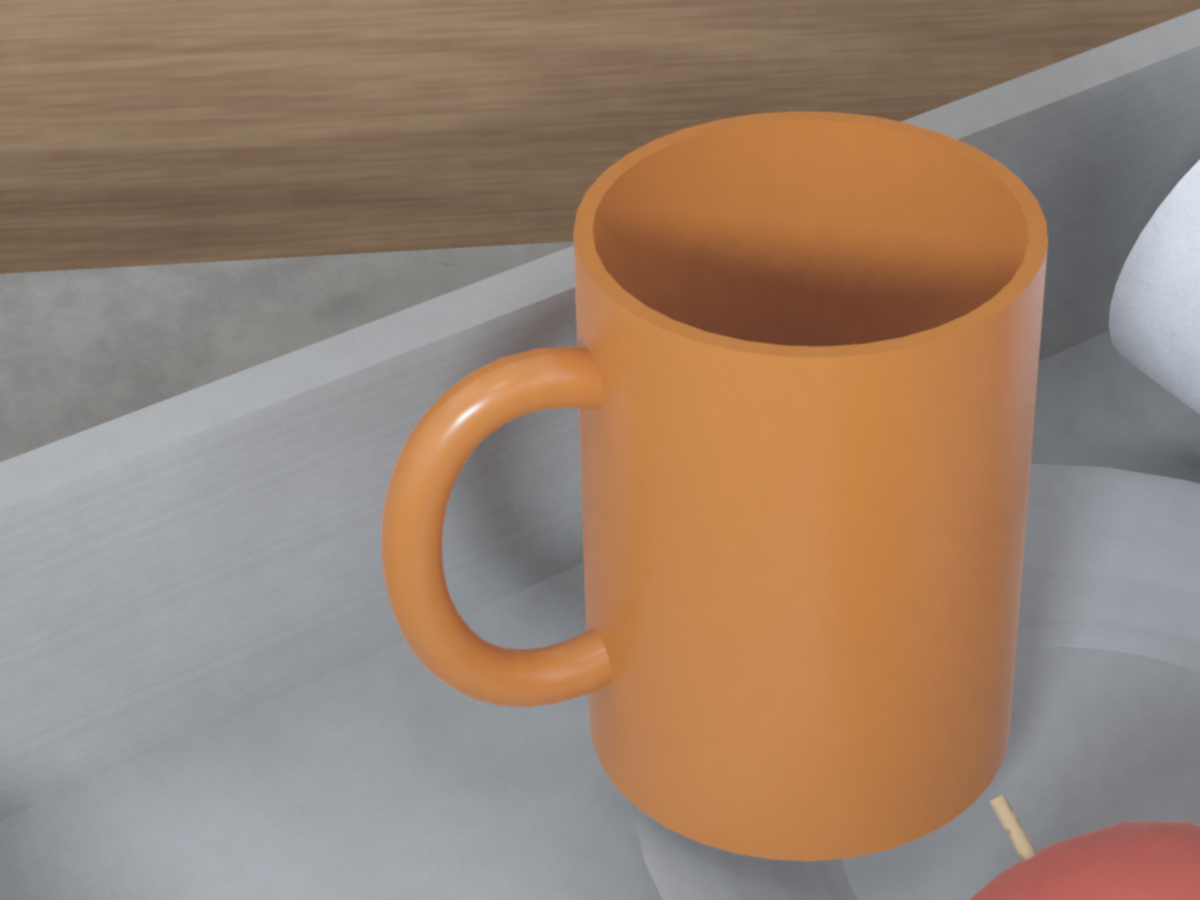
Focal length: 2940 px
1. Checking: how far is the mug at (774,481) from my camera right now (centimetres)?
45.4cm
2. How far back from the lens is the surface at (941,836) (centimetres)?
53.4cm
3. What is the direct line distance between the surface at (698,585) and the mug at (774,481) (centimetres)?
2.7cm
4. From where the camera stands, is the surface at (322,325) or the surface at (655,852) closer?
the surface at (655,852)
5. Find the real distance, not the image one, between the surface at (980,638) and the surface at (454,891). I need it in centimetres.
10.7cm
6. is the surface at (980,638) closer than 90cm to the camera
Return a boolean.
true
7. What's the distance from my viewpoint to the surface at (454,891) (centimetres)?
52.3cm
8. I want to know how far the surface at (649,562) is from the camera. I need it in centimetres.
47.6cm
